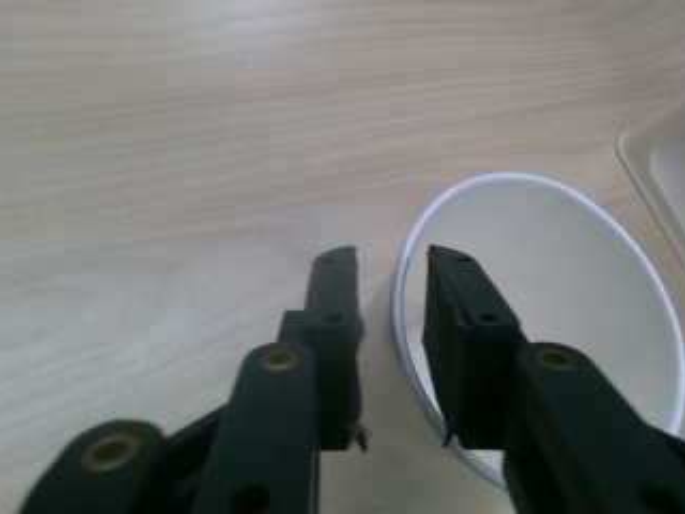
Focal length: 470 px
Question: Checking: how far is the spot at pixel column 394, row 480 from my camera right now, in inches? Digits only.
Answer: 6.9

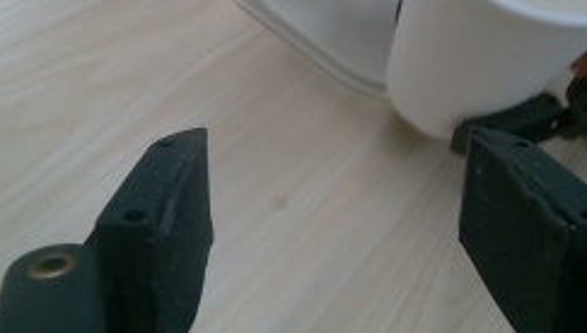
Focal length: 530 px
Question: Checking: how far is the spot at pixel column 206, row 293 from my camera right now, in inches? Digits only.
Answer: 7.9

